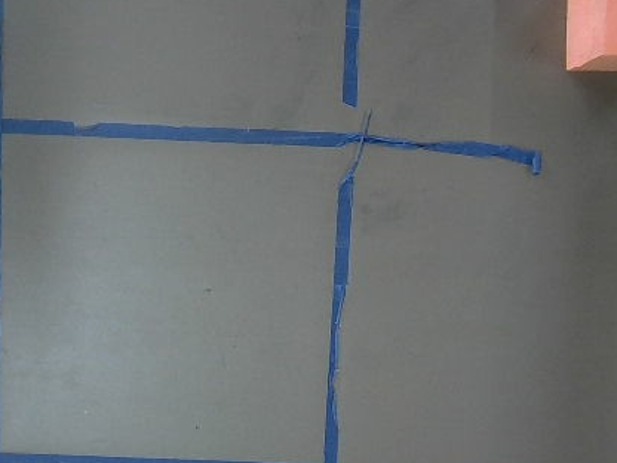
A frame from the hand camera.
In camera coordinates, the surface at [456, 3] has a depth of 46.9 centimetres.
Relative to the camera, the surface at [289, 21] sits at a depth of 47.2 centimetres.
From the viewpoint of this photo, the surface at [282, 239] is 48.4 centimetres away.
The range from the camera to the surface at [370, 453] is 49.6 centimetres.
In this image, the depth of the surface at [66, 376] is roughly 49.4 centimetres.
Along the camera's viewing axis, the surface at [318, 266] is 48.5 centimetres out.
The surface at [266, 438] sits 49.6 centimetres from the camera.
